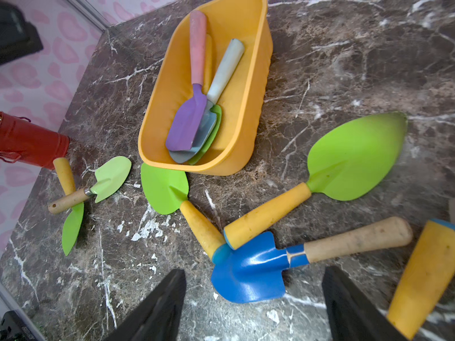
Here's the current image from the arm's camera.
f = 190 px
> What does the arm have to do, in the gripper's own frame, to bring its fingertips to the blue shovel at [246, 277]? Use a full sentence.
Shift 0.006 m to the left, 0.105 m down and 0.078 m forward.
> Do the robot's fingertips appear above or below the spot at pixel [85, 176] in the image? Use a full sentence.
In the image, the robot's fingertips are below the spot at pixel [85, 176].
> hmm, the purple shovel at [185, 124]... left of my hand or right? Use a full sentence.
The purple shovel at [185, 124] is positioned to the gripper's left.
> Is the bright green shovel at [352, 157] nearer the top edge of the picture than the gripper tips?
Yes.
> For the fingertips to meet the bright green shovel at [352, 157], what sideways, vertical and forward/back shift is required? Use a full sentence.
My fingers reach the bright green shovel at [352, 157] once I move 0.107 m to the right, 0.009 m up and 0.127 m forward.
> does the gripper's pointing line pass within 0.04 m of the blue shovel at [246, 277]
No
